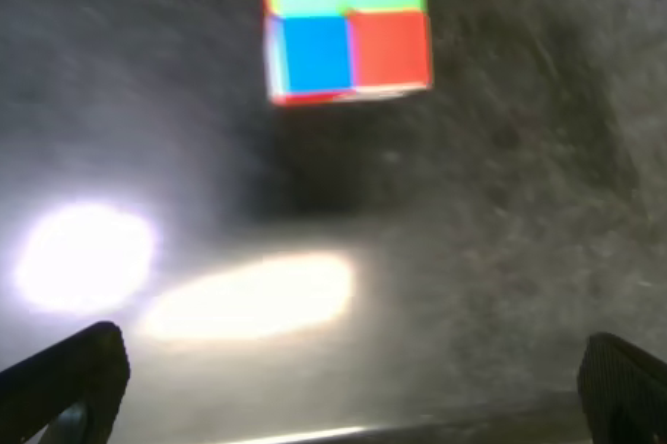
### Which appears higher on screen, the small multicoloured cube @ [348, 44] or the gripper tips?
the small multicoloured cube @ [348, 44]

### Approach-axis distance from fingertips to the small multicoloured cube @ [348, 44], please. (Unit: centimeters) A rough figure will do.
9

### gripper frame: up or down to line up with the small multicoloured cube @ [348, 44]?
up

